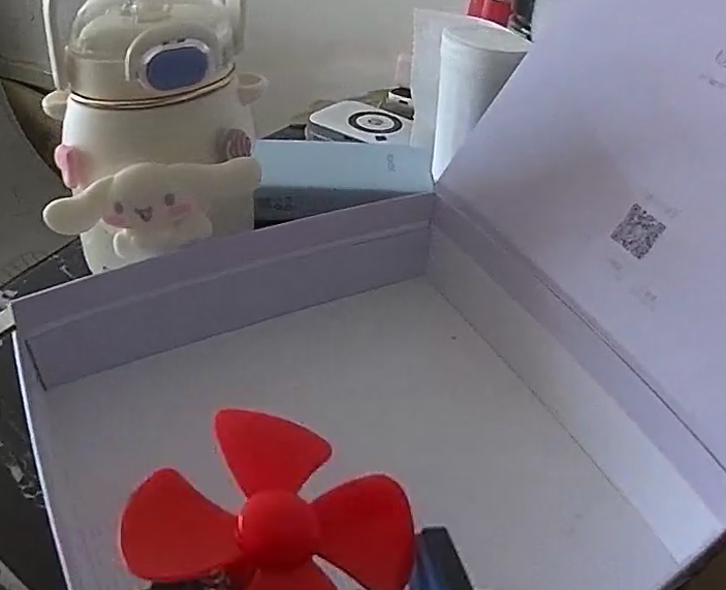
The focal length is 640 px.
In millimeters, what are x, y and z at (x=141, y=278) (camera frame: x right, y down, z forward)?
(-99, -9, 273)

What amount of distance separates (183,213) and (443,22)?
22.8 cm

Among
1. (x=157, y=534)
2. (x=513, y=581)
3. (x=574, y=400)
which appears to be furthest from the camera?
(x=574, y=400)

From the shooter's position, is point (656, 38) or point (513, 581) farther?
point (656, 38)

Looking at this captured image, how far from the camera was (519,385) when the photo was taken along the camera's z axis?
30.4cm

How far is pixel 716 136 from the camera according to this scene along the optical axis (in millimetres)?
232

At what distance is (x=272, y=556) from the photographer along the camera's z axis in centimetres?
9.7

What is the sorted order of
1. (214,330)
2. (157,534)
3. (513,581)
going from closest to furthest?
(157,534), (513,581), (214,330)

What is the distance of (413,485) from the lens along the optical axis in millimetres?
256

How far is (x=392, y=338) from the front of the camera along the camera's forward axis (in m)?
0.32

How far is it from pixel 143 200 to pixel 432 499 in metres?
0.18

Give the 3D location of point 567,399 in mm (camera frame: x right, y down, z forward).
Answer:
(95, 46, 280)

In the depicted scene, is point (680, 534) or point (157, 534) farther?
point (680, 534)

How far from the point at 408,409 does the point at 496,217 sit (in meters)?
0.10

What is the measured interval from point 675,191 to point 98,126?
250 mm

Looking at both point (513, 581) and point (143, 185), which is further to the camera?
point (143, 185)

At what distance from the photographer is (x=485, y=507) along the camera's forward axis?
249 millimetres

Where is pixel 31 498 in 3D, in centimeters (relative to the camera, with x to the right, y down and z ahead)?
(-14.1, 8.4, 23.4)

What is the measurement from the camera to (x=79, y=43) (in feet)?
0.82

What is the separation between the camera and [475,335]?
331mm

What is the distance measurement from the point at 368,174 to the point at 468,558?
10.02 inches

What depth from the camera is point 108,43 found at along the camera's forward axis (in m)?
0.25

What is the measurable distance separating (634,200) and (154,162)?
209mm
